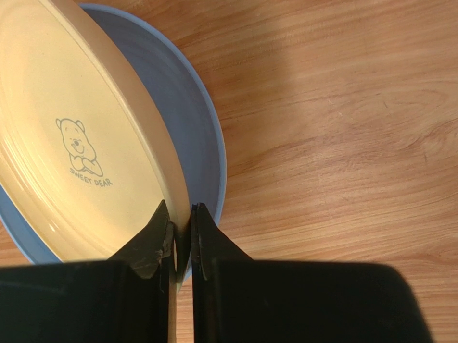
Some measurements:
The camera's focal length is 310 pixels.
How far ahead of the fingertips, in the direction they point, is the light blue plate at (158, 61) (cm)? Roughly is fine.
10 cm
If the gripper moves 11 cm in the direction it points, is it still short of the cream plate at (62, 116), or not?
no
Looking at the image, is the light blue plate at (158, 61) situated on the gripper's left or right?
left
